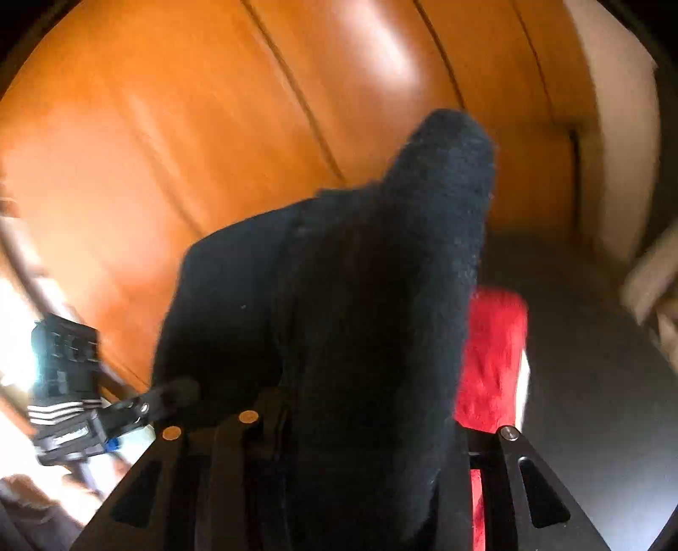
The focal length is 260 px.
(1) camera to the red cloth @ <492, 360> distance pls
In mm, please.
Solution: 164mm or so.
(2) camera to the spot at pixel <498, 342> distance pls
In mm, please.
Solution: 168mm or so.
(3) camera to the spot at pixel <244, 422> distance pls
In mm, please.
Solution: 81mm or so.
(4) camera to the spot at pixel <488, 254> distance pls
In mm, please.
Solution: 480mm or so.
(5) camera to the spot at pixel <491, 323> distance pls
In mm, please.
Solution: 178mm or so.
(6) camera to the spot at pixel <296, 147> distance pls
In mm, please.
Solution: 519mm or so.
